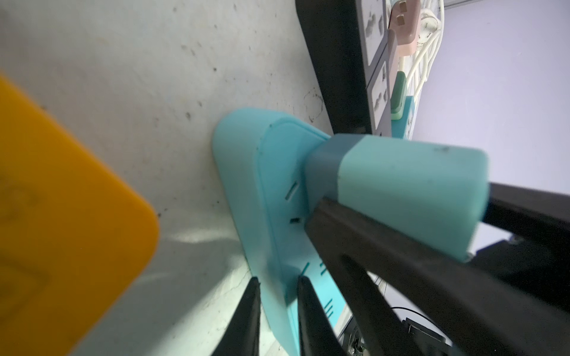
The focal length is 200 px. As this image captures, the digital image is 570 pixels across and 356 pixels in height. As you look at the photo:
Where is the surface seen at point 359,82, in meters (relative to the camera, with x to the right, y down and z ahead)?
(0.048, -0.053, 0.122)

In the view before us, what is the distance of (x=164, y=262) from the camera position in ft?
0.248

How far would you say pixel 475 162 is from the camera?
49 millimetres

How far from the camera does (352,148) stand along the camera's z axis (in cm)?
6.5

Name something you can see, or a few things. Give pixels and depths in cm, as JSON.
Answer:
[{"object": "blue power strip", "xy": [243, 172], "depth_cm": 7.0}]

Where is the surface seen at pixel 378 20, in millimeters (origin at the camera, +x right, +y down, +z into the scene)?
(58, -87, 120)

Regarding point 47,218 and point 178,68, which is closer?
point 47,218

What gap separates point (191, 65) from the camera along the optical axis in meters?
0.071

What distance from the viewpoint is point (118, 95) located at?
2.25 inches

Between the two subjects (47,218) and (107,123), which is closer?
(47,218)

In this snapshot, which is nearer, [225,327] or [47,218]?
[47,218]

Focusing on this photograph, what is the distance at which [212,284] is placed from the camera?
0.095 m

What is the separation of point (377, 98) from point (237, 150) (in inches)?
4.79

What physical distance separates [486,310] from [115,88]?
100 mm

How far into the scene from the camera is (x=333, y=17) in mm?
101

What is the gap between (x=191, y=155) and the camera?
7.7 centimetres

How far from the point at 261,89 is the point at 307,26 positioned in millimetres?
47

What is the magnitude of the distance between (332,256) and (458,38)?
0.806 metres
